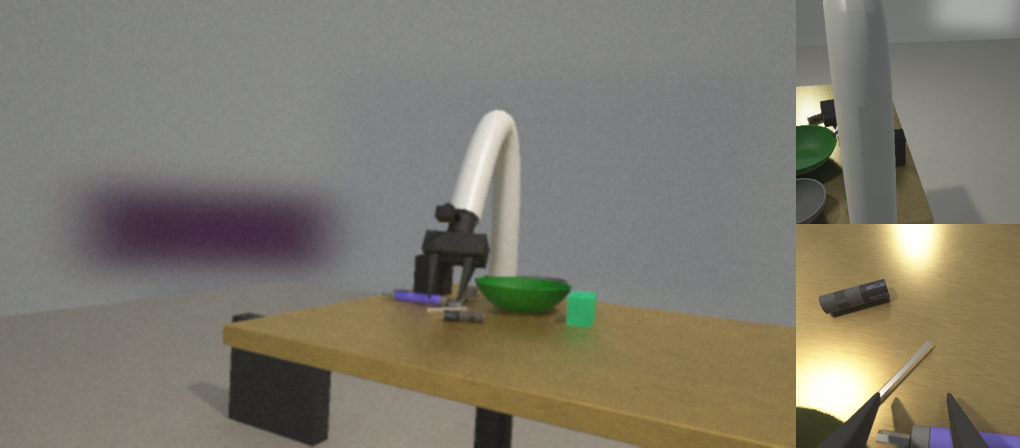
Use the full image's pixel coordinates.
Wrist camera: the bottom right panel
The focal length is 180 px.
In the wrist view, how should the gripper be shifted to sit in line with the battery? 60 mm to the left, 72 mm up.
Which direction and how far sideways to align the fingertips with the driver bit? 9 mm to the left.
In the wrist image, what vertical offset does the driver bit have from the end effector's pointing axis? 12 mm up.
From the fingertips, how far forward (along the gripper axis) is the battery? 58 mm.
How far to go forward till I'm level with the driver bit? 23 mm.
